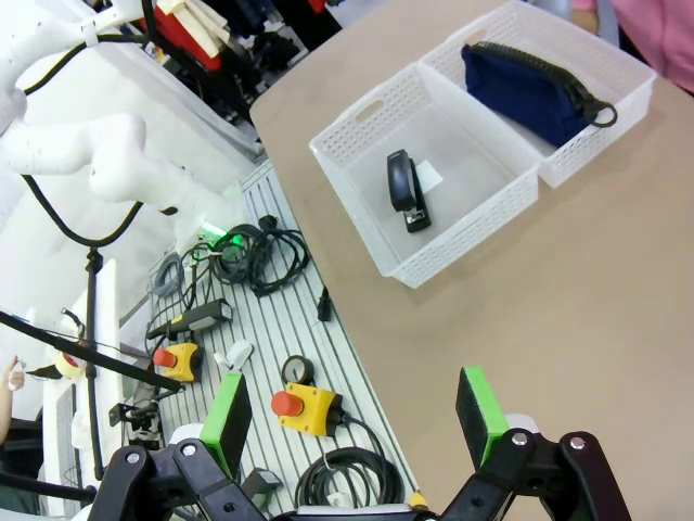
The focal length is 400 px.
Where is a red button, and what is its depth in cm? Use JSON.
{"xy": [282, 404], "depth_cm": 56.0}
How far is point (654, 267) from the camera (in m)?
0.332
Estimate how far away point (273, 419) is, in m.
0.679
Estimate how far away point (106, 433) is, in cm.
77.1
